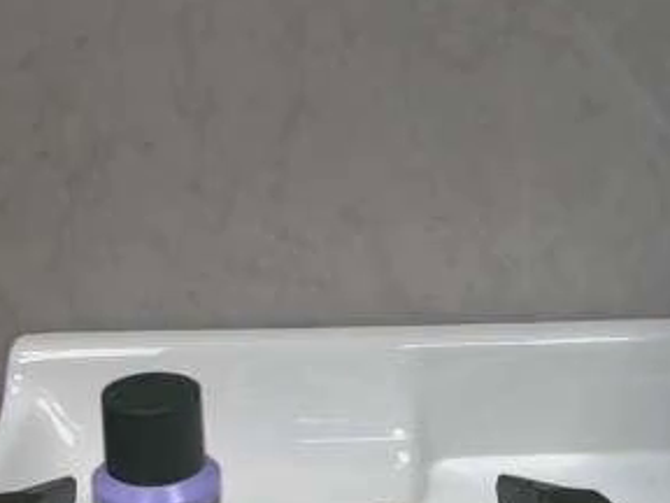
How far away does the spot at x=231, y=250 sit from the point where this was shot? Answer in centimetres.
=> about 48.8 cm
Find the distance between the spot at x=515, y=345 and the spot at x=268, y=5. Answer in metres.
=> about 0.217 m
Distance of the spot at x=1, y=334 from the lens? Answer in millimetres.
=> about 491 mm
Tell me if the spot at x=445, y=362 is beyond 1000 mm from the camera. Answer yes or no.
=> no
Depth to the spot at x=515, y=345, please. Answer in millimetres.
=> about 495 mm
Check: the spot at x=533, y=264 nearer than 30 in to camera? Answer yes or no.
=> yes
